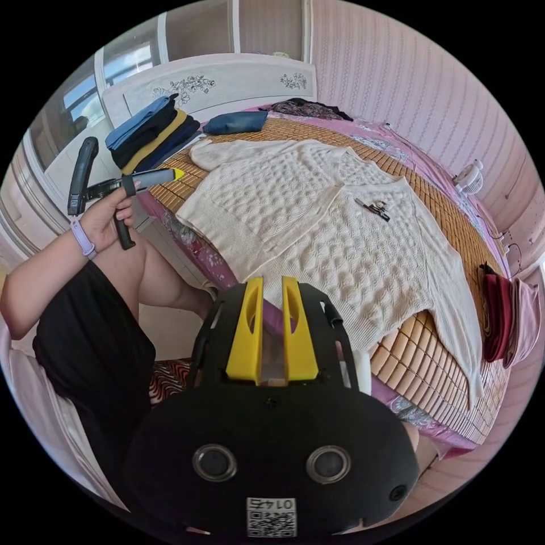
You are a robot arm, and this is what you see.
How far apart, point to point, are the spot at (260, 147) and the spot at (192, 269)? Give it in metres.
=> 0.771 m
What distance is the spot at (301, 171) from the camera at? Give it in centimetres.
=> Close to 36.4 cm.
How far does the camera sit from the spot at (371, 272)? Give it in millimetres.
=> It's 240 mm away.
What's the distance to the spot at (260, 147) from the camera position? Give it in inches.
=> I'd say 17.2 in.
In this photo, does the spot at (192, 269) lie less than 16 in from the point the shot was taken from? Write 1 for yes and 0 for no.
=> 0
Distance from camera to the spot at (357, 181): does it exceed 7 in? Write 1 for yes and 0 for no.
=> 1
